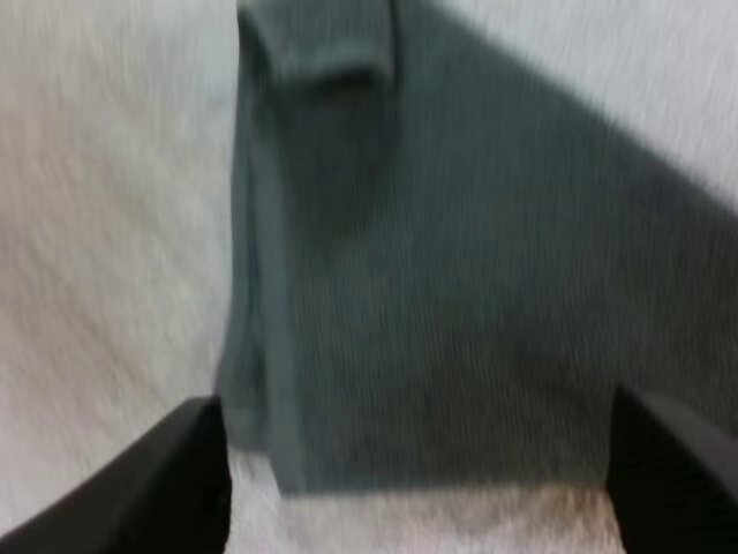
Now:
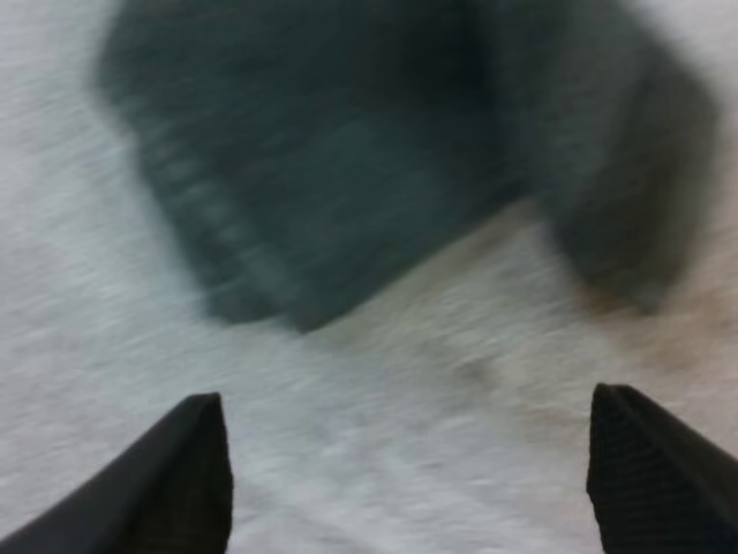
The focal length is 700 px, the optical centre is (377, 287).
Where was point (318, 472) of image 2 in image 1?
out of view
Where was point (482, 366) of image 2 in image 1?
out of view
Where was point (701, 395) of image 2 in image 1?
out of view
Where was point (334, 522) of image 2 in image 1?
out of view
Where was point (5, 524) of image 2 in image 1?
out of view
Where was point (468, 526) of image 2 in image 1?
out of view
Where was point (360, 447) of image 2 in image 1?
out of view
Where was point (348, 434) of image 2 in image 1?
out of view
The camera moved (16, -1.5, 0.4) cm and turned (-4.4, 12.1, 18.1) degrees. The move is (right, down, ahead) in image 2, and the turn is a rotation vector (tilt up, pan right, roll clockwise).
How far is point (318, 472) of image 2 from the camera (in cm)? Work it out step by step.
Match in image 1: out of view, so can't triangulate
Estimated depth ≈ 25.0 cm
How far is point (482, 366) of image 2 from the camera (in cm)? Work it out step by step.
Match in image 1: out of view, so can't triangulate
Estimated depth ≈ 24.8 cm
